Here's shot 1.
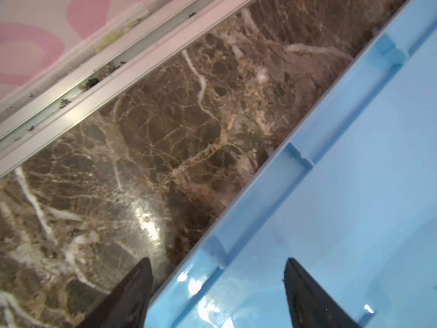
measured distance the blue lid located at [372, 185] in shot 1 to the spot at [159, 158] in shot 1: 13 cm
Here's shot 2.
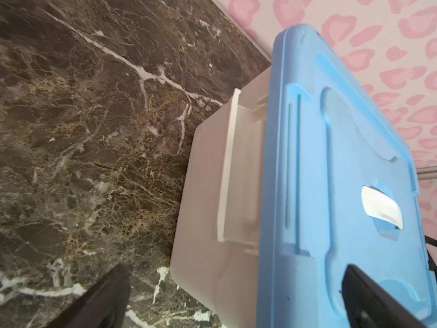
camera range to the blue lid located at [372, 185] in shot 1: 11 cm
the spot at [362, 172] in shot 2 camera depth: 20 cm
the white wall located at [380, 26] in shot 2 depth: 37 cm
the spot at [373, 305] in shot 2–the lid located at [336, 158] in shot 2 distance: 12 cm
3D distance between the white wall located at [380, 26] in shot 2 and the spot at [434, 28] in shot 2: 9 cm
